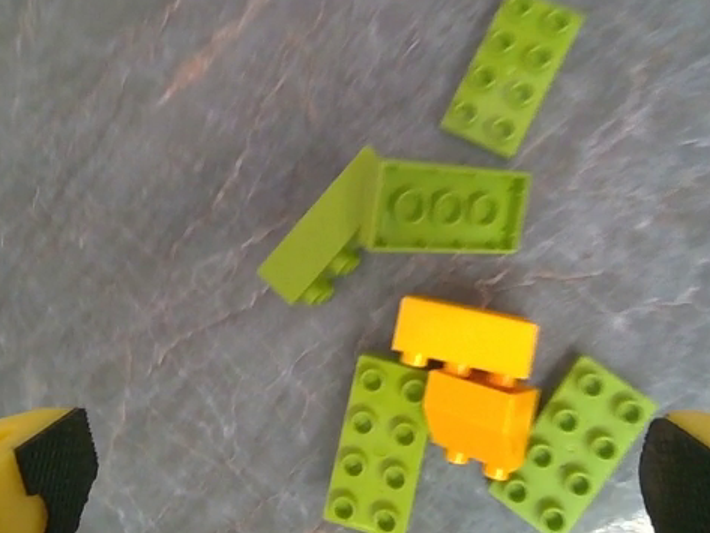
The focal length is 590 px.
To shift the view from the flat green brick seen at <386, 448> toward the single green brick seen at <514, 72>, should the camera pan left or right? right
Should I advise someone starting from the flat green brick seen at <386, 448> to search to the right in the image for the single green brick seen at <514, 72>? yes
